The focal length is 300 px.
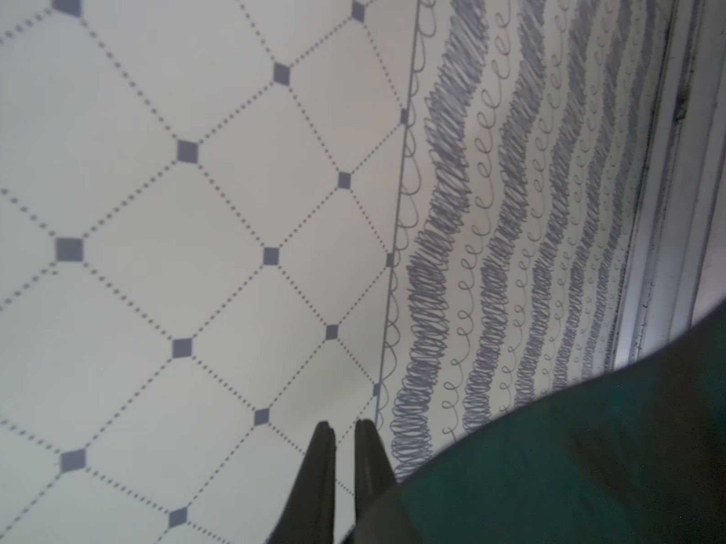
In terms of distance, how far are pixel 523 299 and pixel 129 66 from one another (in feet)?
0.749

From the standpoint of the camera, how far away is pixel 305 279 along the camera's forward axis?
0.119 meters

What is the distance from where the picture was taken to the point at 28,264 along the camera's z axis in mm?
74

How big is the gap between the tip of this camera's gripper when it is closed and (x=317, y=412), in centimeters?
4.0

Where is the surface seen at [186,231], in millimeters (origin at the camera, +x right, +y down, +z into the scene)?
(-56, -12, 93)

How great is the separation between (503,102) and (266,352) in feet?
0.558

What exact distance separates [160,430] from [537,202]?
0.744ft

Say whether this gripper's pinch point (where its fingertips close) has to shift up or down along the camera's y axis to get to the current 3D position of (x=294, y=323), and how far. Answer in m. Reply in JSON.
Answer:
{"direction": "up", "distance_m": 0.029}

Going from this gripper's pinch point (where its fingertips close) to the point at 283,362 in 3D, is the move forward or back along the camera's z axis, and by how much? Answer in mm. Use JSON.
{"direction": "forward", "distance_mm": 23}

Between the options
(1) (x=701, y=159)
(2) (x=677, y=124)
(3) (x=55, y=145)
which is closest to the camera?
(3) (x=55, y=145)

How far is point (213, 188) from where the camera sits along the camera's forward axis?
9.6cm

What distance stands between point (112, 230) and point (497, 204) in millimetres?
179

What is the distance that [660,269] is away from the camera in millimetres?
295

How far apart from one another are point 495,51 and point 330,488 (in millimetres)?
192

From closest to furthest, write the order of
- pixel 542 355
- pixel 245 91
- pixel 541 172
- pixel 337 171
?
1. pixel 245 91
2. pixel 337 171
3. pixel 541 172
4. pixel 542 355

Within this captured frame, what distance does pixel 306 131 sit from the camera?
0.361 ft

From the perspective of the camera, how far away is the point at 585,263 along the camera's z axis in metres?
0.259

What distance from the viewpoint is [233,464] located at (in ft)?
0.375

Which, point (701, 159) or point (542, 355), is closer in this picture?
point (542, 355)

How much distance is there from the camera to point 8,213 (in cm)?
7.0

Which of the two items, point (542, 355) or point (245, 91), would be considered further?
point (542, 355)

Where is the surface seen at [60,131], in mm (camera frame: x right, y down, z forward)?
(-78, -34, 73)

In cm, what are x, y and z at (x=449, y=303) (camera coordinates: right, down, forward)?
(4.7, 1.6, 17.0)

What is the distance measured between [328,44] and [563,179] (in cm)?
18.5

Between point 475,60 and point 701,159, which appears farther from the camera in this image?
point 701,159

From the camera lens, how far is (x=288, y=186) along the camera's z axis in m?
0.109

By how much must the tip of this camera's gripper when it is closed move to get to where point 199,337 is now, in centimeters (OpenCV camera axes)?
(-4.9, -2.8, 0.4)
